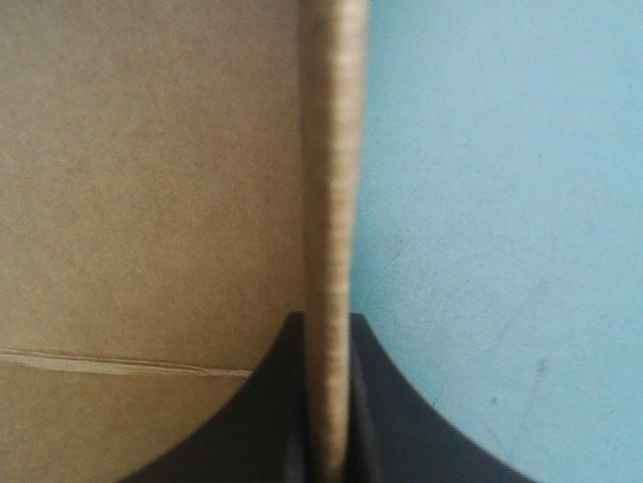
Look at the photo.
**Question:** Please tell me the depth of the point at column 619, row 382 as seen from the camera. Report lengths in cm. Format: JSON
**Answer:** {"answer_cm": 31.8}

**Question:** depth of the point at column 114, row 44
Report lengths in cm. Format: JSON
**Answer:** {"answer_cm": 17.3}

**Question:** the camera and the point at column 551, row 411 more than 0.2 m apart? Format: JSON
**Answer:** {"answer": true}

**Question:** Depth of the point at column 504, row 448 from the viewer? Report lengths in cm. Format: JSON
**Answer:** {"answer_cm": 31.3}

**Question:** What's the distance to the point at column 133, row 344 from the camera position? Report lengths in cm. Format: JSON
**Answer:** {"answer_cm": 20.5}

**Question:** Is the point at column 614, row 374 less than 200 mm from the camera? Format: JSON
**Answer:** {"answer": false}

